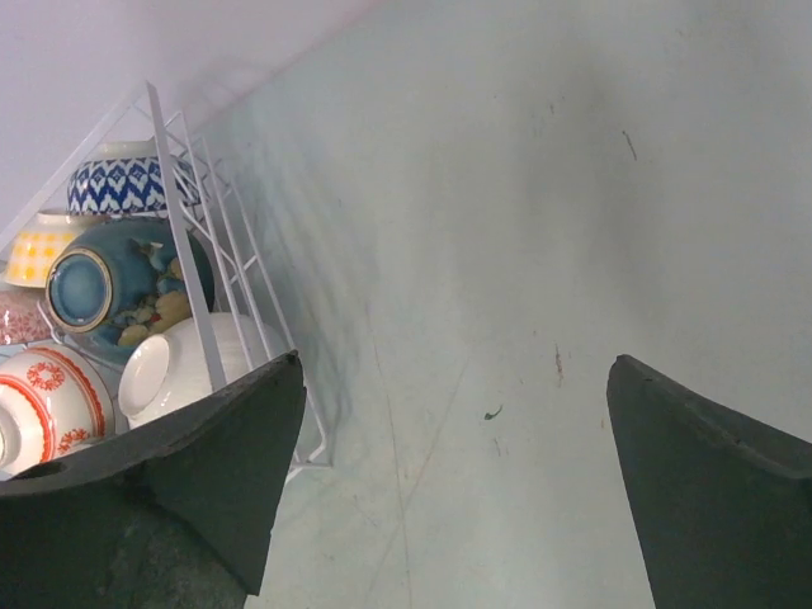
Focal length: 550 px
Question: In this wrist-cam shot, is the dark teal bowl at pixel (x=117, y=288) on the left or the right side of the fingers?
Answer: I'm going with left.

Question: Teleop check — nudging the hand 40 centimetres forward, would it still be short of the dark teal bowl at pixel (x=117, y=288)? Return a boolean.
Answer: false

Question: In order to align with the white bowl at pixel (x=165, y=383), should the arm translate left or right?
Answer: Easy: left.

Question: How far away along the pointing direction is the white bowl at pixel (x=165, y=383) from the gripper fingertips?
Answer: Approximately 90 millimetres.

